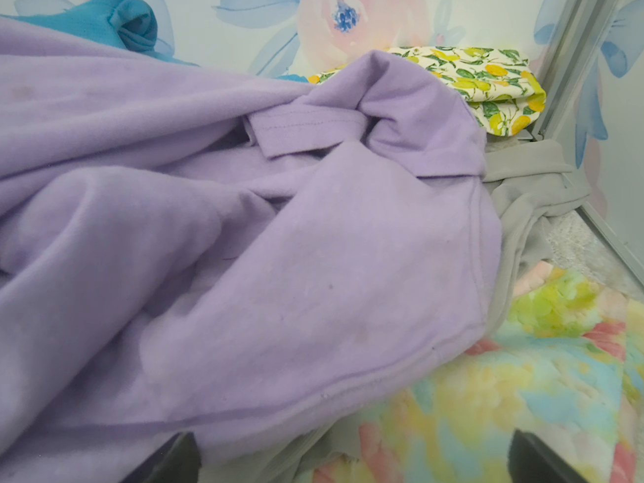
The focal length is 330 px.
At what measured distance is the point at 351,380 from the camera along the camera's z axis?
0.397ft

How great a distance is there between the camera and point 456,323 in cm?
14.3

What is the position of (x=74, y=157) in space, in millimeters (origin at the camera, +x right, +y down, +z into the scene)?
(-80, -25, 120)

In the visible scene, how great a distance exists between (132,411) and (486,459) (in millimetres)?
141

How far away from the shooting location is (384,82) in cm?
20.1

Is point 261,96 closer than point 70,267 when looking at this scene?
No

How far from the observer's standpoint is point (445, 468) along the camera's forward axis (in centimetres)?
13.8

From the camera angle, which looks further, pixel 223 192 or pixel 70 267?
pixel 223 192

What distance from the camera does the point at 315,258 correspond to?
12.7 cm

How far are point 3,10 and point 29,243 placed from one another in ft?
1.33

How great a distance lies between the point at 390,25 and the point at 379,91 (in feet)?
0.72

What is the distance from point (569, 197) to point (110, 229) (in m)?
0.33

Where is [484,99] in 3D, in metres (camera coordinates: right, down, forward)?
(0.154, -0.126, 0.307)

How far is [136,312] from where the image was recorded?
0.11 m

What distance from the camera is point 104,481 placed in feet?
0.31

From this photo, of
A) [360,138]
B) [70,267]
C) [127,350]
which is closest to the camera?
[70,267]

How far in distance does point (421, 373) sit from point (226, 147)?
0.14 metres

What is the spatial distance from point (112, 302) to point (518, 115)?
37.4 centimetres

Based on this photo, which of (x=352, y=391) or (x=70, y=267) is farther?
(x=352, y=391)

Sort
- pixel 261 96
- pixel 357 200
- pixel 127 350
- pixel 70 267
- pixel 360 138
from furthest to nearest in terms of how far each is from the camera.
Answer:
pixel 360 138
pixel 261 96
pixel 357 200
pixel 127 350
pixel 70 267

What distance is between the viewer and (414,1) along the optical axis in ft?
1.17

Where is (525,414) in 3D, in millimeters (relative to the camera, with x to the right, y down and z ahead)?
(96, 76, 143)

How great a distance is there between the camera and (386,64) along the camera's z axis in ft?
0.64
